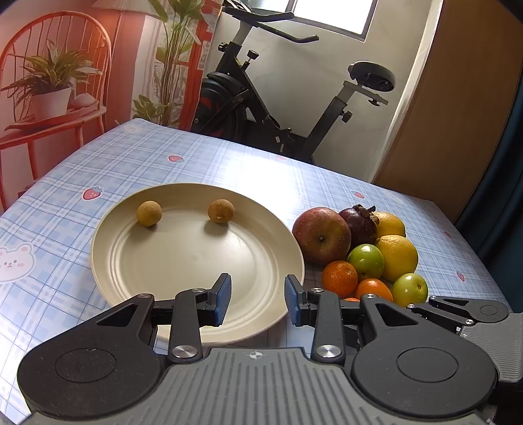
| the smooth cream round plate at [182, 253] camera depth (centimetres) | 22.7 |
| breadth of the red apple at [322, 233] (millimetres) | 55 |
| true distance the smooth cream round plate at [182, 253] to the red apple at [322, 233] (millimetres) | 140 |
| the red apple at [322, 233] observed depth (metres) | 0.241 |
